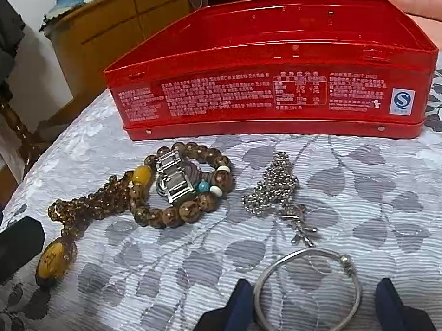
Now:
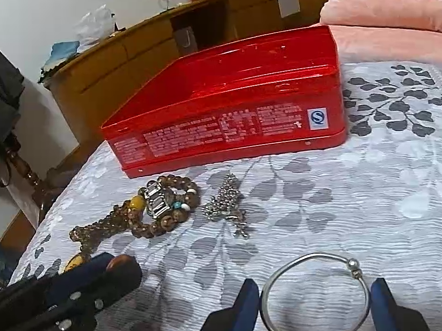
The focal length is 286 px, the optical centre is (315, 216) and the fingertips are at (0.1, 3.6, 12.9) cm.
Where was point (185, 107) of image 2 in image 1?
[229, 55]
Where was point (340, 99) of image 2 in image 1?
[428, 84]
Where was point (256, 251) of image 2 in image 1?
[329, 270]
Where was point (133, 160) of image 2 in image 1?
[141, 117]
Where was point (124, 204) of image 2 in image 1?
[125, 176]
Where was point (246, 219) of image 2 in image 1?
[308, 220]
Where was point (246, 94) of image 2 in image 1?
[321, 53]
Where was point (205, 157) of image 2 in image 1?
[239, 125]
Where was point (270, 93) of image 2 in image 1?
[352, 58]
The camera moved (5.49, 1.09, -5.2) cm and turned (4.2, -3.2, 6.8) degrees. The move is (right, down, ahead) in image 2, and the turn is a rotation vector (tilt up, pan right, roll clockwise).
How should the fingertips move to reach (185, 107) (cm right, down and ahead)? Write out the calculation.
In image 1: (229, 55)
Lens distortion: too large to triangulate
Depth ≈ 20.9 cm
Right of the camera ≈ -10.9 cm
Down from the camera ≈ -9.2 cm
From the fingertips = (right, down, depth) − fingertips = (-10.9, -9.2, 20.9) − (0.1, 3.6, 12.9) = (-11.0, -12.8, 8.0) cm
Is that point where the fingertips would close? no
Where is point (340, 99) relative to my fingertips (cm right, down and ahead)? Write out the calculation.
In image 1: (428, 84)
Lens distortion: too large to triangulate
Depth ≈ 21.5 cm
Right of the camera ≈ 2.0 cm
Down from the camera ≈ -9.4 cm
From the fingertips = (right, down, depth) − fingertips = (2.0, -9.4, 21.5) − (0.1, 3.6, 12.9) = (1.9, -13.0, 8.6) cm
Is that point where the fingertips would close? no
